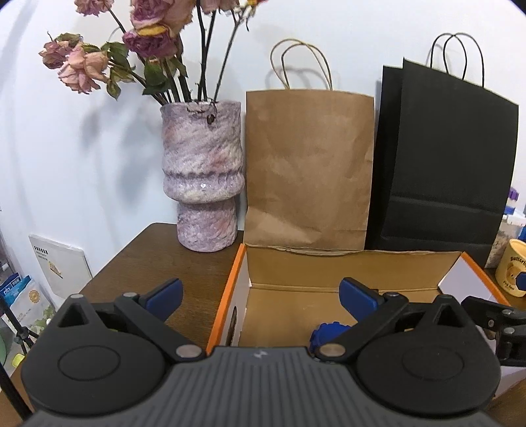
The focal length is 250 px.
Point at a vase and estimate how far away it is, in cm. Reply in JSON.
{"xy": [201, 135], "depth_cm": 31.1}
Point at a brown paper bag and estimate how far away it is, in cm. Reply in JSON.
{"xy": [309, 141], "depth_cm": 35.2}
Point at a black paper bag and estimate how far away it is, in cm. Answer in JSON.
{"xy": [446, 144], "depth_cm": 26.7}
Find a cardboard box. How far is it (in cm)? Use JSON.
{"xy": [278, 295], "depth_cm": 31.2}
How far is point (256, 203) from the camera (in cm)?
41.7
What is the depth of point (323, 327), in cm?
24.2
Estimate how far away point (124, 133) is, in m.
0.456
